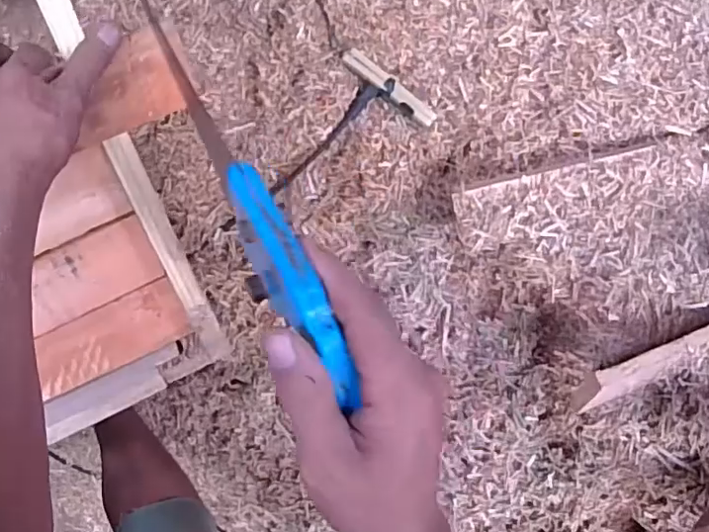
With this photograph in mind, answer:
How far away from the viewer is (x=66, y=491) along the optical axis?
1026 millimetres

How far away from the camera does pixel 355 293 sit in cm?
28.0

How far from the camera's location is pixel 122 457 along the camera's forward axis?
2.258 ft

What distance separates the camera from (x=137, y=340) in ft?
1.895

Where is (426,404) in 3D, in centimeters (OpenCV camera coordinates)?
(3.4, 6.4, 27.6)

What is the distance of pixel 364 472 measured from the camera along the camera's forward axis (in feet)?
0.890

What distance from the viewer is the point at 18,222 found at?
0.999ft

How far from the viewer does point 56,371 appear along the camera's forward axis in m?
0.550

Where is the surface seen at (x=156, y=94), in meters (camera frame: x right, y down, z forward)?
(-0.149, -0.133, 0.433)

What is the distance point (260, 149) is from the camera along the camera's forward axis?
0.796 metres

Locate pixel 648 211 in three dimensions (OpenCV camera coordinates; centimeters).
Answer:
(36.5, -6.7, 68.4)

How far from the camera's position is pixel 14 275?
0.289 m
